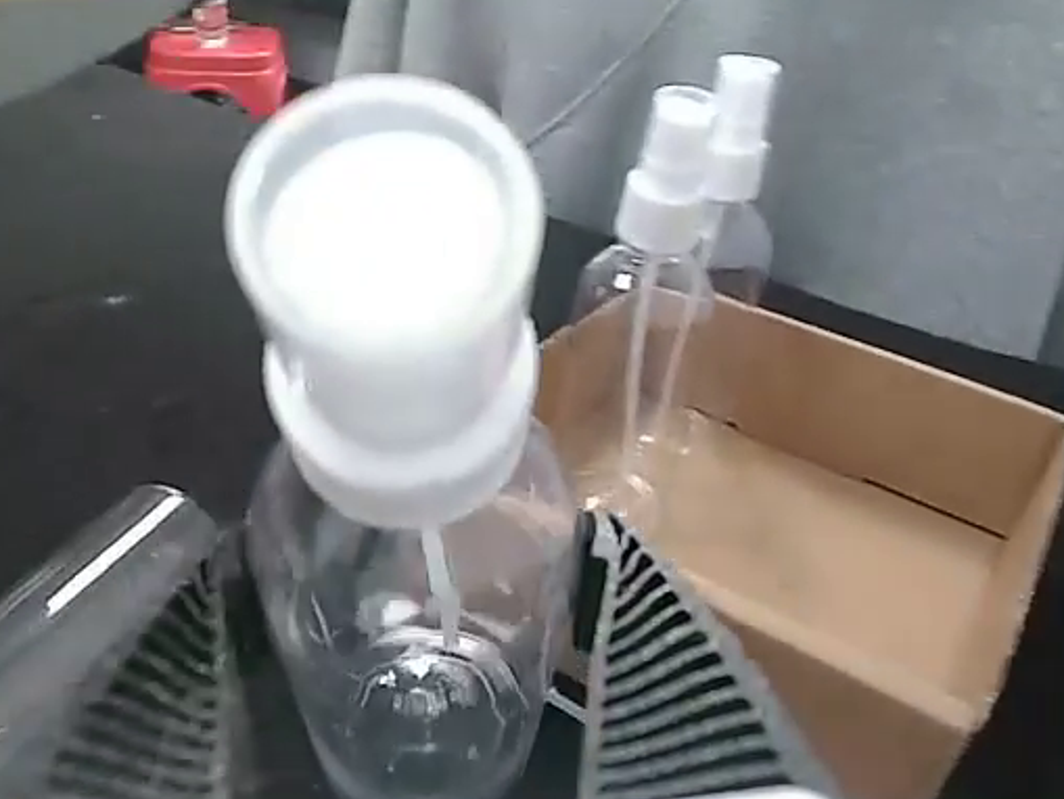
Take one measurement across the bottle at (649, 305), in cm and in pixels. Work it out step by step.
Physical size ≈ 3.9 cm
Endpoints: (578, 293), (705, 316)
Apparent size = √((705 − 578)² + (316 − 293)²) = 129 px
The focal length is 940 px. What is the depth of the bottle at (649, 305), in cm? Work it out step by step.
Depth = focal length × physical size ÷ apparent size = 940 × 3.9 ÷ 129 = 28.4 cm
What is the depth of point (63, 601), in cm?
23.9
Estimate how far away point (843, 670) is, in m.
0.21
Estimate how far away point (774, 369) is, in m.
0.35
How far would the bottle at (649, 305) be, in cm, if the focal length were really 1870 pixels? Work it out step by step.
Depth = focal length × physical size ÷ apparent size = 1870 × 3.9 ÷ 129 = 56.5 cm
